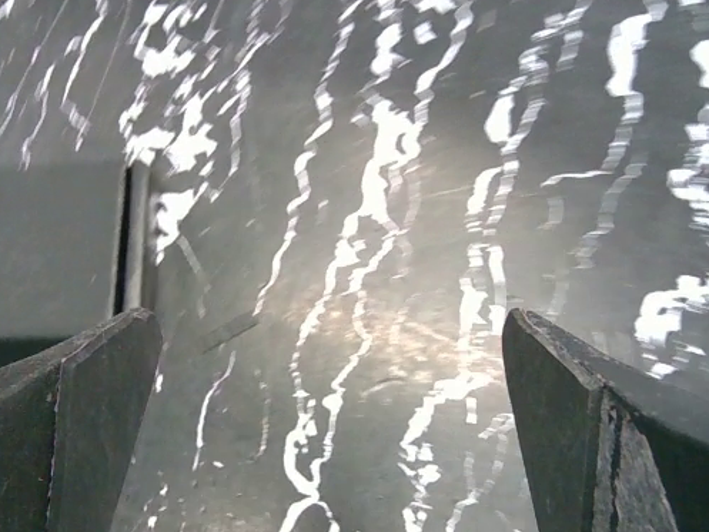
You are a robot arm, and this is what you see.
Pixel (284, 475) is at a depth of 27.7 centimeters.
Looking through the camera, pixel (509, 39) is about 33.4 centimeters away.
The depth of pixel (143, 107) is 31.9 centimeters.
